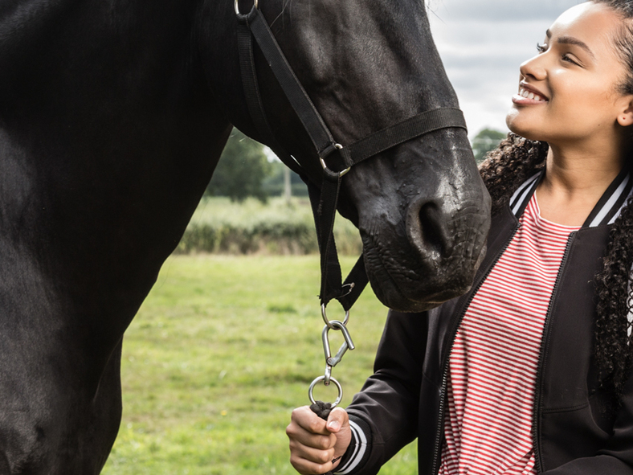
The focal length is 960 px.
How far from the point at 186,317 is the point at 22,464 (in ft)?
38.8

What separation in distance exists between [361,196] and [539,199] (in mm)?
707

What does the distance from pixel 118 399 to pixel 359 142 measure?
3.31 feet

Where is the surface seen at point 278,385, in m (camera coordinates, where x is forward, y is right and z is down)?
(9.73, -0.39, 1.48)

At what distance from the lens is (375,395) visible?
2.45 meters

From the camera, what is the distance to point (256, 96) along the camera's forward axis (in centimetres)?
192

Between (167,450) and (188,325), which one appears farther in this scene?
(188,325)

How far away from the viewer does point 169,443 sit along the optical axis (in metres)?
7.48

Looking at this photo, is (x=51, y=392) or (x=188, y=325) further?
(x=188, y=325)

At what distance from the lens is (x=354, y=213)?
6.26 feet

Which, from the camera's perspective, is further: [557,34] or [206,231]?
[206,231]

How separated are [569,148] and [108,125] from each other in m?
1.06

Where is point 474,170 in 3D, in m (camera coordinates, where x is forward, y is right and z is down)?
(1.85, 0.29, -0.13)

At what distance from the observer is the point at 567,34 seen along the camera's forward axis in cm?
225

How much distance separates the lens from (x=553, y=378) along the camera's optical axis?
2.11 m

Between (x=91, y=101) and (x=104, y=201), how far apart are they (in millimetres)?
228

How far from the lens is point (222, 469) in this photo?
6.83 metres

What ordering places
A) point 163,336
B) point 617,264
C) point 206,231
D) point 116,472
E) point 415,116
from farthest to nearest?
1. point 206,231
2. point 163,336
3. point 116,472
4. point 617,264
5. point 415,116

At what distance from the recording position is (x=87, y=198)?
2.15 metres

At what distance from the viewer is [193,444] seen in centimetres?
747

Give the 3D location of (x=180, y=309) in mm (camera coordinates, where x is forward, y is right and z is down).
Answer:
(14497, -2066, 1093)

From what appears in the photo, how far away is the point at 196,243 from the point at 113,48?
2410 cm

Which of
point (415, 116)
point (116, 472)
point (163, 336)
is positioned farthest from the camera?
point (163, 336)
